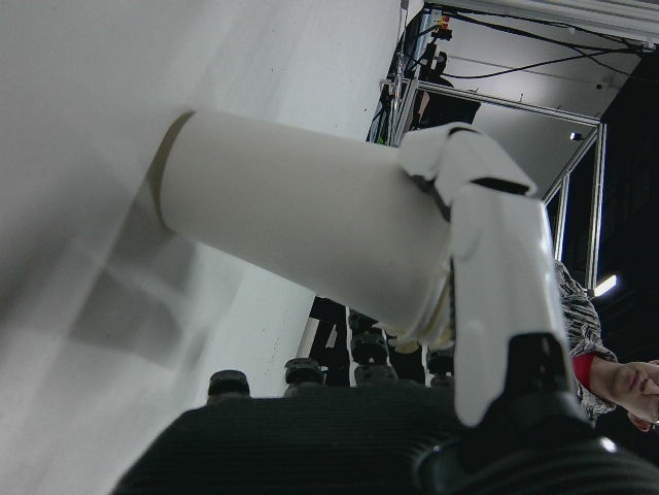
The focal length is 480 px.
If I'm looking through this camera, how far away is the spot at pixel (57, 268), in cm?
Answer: 14.1 cm or so.
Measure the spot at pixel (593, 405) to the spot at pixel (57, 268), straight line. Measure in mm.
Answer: They're about 1419 mm apart.
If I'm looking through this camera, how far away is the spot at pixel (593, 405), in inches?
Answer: Close to 49.6 in.
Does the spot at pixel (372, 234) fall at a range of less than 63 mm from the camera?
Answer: no
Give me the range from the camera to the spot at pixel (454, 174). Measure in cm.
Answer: Around 10.5 cm.
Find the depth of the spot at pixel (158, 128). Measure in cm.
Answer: Estimated at 17.4 cm.
